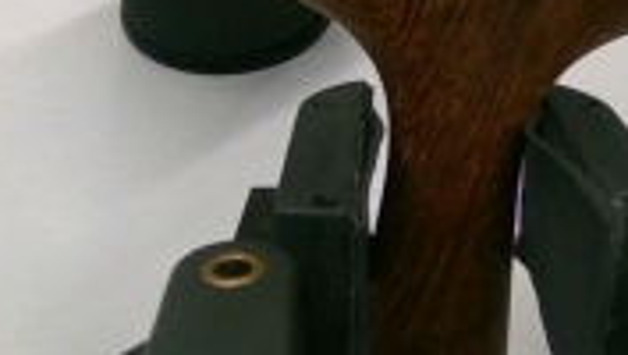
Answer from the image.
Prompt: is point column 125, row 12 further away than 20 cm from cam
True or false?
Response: True

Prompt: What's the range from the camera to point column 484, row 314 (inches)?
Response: 3.4 in

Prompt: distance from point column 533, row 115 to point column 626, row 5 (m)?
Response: 0.015 m

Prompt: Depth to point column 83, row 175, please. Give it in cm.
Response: 24.9 cm

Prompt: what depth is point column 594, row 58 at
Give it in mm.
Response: 274 mm

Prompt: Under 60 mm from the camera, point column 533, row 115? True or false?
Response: False

